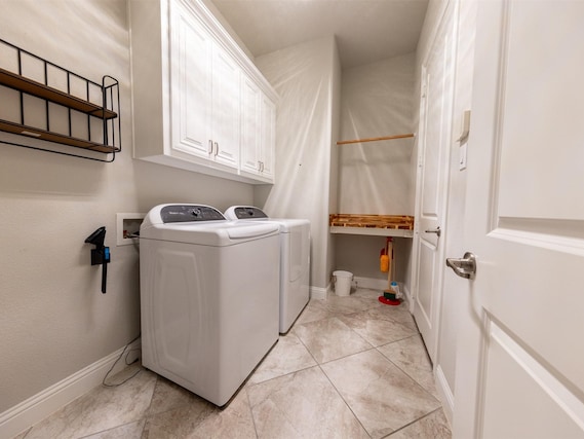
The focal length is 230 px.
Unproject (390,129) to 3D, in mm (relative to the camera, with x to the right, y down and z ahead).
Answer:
(1174, -1086, 2730)

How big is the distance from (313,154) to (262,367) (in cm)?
193

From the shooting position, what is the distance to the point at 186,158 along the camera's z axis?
1363 mm

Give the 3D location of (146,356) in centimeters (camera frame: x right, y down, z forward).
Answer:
(-84, 79, 128)

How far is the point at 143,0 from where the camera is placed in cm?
121

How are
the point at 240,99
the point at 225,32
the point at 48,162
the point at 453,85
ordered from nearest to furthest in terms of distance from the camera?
the point at 48,162 → the point at 453,85 → the point at 225,32 → the point at 240,99

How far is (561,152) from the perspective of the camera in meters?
0.33

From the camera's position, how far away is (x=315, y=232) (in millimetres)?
2419

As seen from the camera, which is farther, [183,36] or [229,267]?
[183,36]

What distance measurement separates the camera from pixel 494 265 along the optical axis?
0.47 metres

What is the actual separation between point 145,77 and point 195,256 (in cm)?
105

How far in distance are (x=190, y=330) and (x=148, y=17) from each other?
167 centimetres

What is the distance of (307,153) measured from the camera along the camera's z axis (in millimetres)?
2424

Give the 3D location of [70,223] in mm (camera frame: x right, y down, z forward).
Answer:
(-1071, 19, 1061)

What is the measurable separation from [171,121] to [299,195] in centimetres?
147

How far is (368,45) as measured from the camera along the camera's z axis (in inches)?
97.0

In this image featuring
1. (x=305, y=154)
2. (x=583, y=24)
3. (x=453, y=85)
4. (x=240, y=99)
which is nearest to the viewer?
(x=583, y=24)

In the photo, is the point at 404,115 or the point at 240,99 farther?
the point at 404,115

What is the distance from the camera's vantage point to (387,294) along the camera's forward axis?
2.41 metres

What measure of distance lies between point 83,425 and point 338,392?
118 centimetres

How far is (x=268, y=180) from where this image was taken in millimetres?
2383

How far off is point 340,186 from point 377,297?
1391 mm

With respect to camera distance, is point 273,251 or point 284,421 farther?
point 273,251
